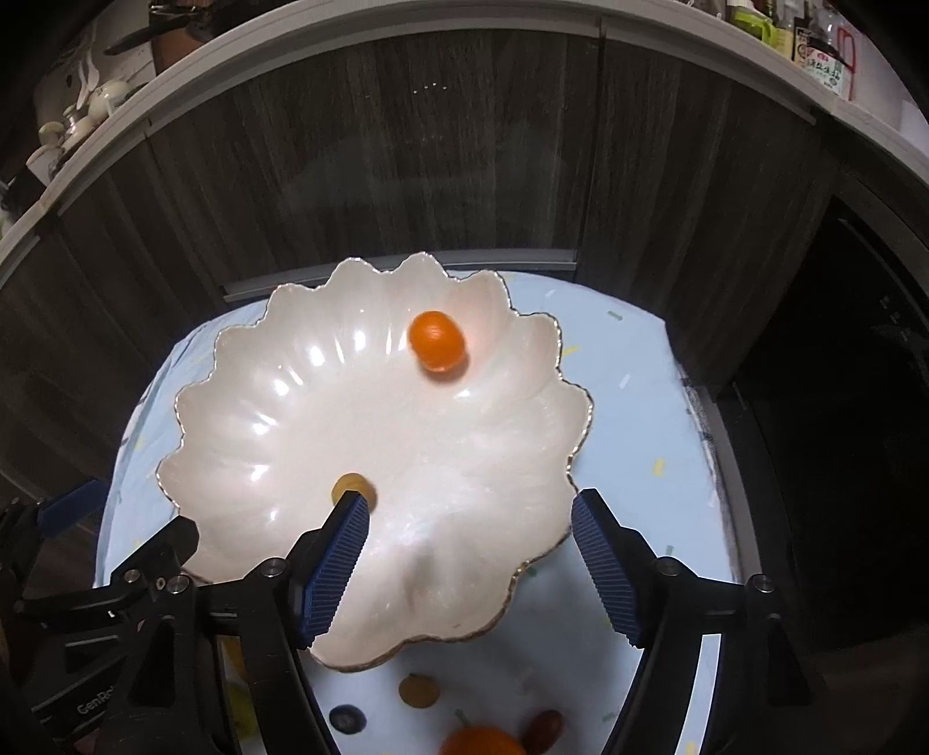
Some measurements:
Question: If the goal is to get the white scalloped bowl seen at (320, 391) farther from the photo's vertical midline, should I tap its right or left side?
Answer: right

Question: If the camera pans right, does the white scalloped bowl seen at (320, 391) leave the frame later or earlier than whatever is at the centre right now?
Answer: earlier

